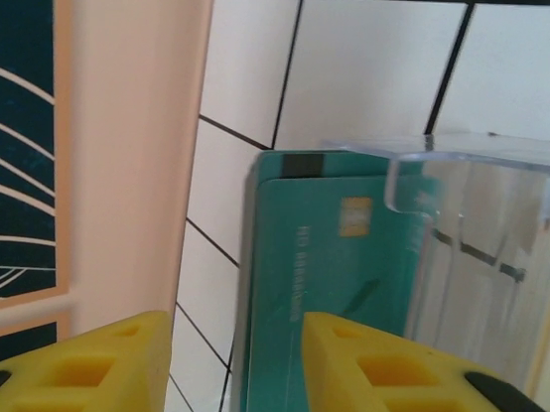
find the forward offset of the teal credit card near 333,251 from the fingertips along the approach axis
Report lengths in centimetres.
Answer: 1.7 centimetres
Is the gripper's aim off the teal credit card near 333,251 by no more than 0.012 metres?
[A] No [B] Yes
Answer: [A] No
